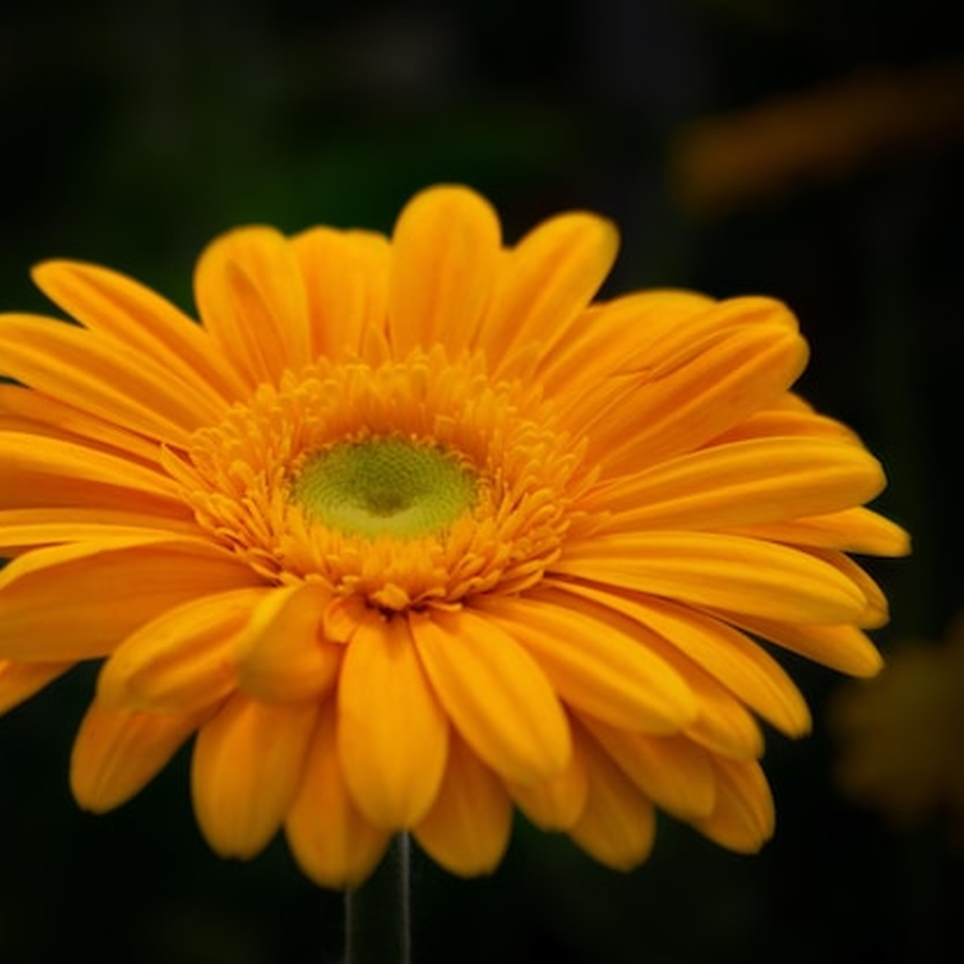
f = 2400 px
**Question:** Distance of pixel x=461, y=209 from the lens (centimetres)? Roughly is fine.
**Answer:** 26 centimeters

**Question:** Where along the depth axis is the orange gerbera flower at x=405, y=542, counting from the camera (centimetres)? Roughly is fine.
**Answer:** 24 centimeters

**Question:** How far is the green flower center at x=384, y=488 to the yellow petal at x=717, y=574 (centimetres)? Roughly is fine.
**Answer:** 5 centimeters

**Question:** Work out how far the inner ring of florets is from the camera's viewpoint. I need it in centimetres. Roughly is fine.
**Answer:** 26 centimeters

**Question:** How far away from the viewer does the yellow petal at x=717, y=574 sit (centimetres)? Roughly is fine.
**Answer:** 22 centimeters

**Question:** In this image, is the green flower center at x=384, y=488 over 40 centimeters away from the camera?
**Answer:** no

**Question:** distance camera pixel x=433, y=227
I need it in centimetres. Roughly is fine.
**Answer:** 26 centimeters

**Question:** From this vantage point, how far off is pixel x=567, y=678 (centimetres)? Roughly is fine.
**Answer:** 21 centimeters

